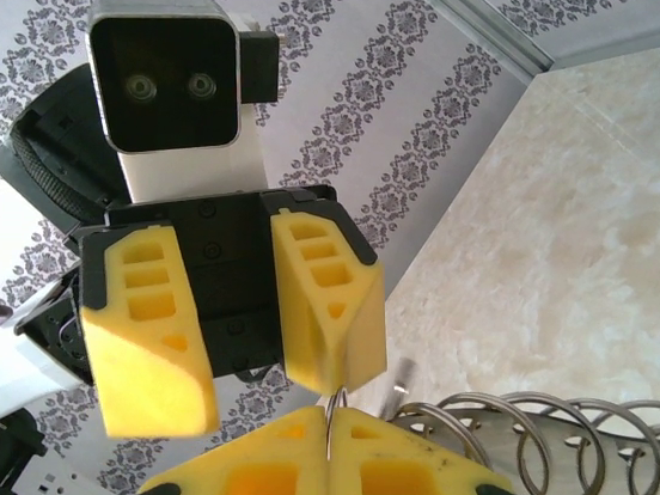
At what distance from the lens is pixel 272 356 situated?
7.15 inches

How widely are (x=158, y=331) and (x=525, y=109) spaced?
70.1 centimetres

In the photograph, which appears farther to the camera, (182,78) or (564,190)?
(564,190)

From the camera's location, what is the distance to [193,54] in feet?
0.478

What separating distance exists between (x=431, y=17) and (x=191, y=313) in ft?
2.405

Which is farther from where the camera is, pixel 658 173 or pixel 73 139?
pixel 658 173

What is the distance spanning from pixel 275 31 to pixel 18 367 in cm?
57.3

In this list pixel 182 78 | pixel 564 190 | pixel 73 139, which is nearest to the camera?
pixel 182 78

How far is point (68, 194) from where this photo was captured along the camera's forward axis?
220mm

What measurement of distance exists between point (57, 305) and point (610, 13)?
649 mm

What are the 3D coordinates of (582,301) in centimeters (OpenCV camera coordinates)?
(21.9, 4.7, 40.4)

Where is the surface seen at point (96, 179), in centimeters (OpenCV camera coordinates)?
(-10.7, -3.1, 21.4)

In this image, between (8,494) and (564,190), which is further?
(564,190)

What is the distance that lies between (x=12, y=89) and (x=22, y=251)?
9.12 inches

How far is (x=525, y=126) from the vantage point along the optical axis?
25.92 inches

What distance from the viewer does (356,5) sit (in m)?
0.697

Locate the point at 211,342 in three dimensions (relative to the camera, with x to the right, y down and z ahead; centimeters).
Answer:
(-4.4, 3.5, 17.3)

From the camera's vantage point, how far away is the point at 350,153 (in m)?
0.745

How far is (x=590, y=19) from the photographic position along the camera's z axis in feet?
1.933

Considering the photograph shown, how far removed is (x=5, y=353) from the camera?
27.7cm

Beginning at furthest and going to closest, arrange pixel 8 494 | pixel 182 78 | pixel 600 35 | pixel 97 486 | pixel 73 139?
pixel 600 35, pixel 97 486, pixel 8 494, pixel 73 139, pixel 182 78

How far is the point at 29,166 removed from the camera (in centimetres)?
21.5

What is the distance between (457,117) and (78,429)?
31.80 inches
